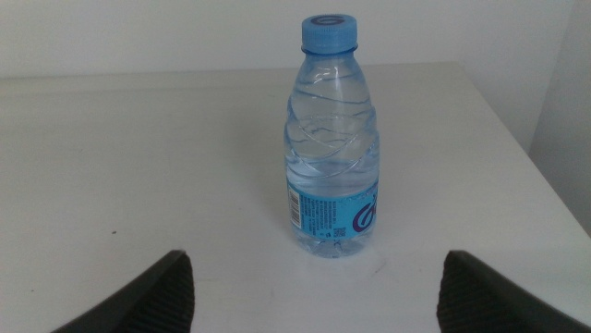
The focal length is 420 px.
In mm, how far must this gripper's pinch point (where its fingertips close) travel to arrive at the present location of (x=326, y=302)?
168

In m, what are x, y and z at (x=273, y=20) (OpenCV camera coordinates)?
(-0.030, -0.199, 0.576)

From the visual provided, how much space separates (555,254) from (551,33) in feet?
1.35

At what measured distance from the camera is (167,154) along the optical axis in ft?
1.42

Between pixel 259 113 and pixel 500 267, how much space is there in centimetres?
30.9

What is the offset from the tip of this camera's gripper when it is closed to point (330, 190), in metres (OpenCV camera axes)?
(0.016, -0.016, 0.149)

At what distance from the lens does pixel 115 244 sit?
32.9cm

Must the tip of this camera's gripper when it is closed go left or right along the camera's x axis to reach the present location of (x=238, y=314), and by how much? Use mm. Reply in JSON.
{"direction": "left", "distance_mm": 43}

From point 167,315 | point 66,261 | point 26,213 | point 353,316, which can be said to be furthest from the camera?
point 26,213

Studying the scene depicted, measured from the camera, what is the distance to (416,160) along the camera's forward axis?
0.40m

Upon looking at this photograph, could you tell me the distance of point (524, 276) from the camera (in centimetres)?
28.4

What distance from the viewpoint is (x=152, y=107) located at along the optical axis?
0.52m

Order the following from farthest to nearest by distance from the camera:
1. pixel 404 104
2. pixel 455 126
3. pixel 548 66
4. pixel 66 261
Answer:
pixel 548 66 → pixel 404 104 → pixel 455 126 → pixel 66 261

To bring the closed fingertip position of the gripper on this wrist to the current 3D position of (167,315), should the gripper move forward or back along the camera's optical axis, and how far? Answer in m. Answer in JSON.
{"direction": "back", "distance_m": 0.020}

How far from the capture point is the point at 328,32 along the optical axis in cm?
22.4

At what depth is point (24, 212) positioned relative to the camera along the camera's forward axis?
1.202 feet

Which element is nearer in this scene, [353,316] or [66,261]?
[353,316]

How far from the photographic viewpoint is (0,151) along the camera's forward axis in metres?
0.45

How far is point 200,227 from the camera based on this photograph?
341mm

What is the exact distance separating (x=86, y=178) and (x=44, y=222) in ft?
0.20

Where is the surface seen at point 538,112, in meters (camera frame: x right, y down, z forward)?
(0.376, -0.082, 0.649)

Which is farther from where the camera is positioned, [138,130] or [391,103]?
[391,103]

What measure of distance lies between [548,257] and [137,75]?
1.805 feet

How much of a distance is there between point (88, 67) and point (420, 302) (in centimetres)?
56.7

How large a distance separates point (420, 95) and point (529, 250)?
26.2 centimetres

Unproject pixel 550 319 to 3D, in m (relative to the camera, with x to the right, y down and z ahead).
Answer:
(0.048, 0.029, 0.079)

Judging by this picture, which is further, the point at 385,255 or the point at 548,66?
the point at 548,66
